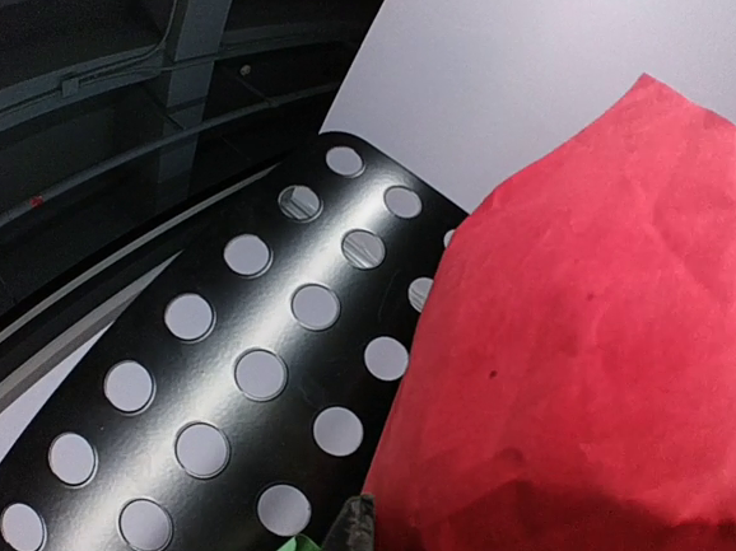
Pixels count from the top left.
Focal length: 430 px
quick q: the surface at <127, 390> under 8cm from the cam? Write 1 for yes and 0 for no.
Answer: 0
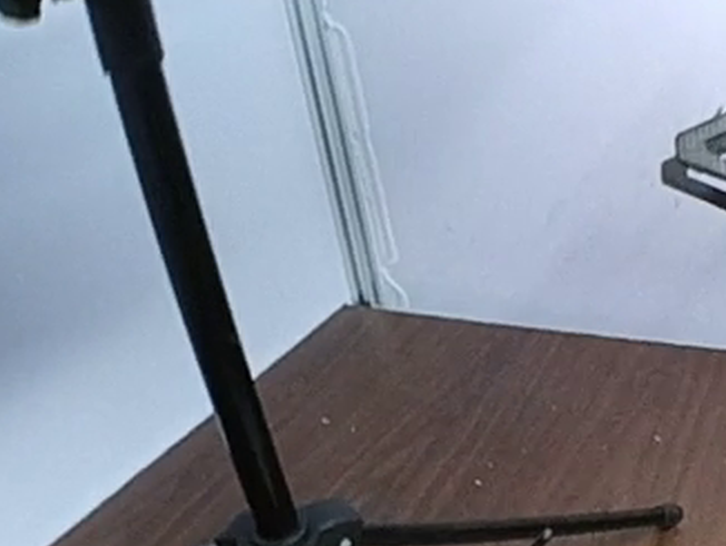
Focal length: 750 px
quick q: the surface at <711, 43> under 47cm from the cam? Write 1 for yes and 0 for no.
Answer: 0
